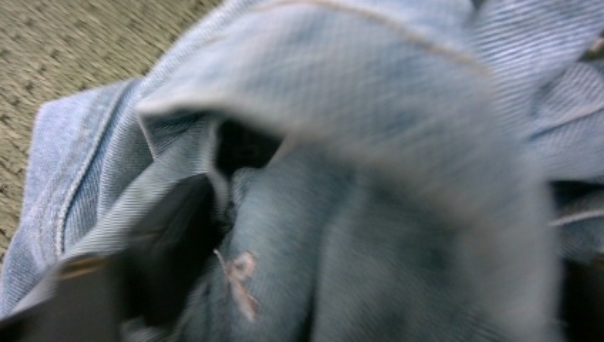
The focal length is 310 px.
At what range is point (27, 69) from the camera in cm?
15.9

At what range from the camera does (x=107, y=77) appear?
15.3cm

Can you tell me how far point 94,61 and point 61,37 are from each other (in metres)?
0.03

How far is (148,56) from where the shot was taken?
0.500ft

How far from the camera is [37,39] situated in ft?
0.53

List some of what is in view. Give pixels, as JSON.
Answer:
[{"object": "denim", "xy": [341, 91]}]

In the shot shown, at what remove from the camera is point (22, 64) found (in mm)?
160

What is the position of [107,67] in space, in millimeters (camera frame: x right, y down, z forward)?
(-98, -52, 154)

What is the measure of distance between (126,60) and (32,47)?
55mm

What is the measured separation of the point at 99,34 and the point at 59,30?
0.077 feet

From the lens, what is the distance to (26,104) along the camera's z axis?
0.16 metres

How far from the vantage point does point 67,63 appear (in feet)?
0.52

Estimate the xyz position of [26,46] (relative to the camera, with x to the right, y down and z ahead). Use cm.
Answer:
(-14.6, -6.6, 16.2)

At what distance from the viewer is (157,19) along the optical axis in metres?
0.15
